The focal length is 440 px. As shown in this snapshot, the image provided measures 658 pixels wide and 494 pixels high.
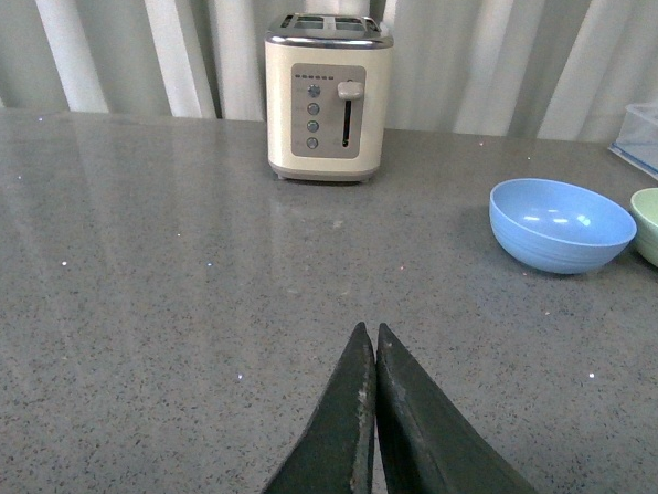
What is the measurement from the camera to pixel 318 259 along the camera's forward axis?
1.431 feet

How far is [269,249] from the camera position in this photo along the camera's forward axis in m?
0.446

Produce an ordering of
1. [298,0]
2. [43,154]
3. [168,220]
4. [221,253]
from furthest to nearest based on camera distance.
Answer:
[298,0] → [43,154] → [168,220] → [221,253]

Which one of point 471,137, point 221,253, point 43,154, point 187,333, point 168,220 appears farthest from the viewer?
point 471,137

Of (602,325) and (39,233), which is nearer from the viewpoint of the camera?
(602,325)

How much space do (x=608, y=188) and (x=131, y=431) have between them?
648mm

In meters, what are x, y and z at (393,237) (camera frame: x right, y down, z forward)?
(0.070, -0.011, 0.477)

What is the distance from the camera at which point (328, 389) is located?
0.076 meters

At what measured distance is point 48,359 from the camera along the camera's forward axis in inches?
12.29

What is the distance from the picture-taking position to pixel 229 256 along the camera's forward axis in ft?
1.416

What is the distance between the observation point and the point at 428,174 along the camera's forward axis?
0.626 metres

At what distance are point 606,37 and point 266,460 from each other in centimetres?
77.7

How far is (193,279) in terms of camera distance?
0.400m

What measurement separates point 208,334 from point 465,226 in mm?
312

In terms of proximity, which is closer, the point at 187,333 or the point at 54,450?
the point at 54,450

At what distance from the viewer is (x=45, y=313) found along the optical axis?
0.353 metres

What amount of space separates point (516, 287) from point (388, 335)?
35.7 centimetres

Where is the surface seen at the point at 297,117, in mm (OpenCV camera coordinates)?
(-37, -152, 516)

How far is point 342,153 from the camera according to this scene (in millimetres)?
540

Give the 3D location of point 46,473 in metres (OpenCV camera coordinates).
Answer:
(-0.159, 0.128, 0.245)

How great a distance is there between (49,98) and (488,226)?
0.812m

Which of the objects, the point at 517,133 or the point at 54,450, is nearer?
the point at 54,450

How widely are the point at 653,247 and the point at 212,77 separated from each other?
707mm
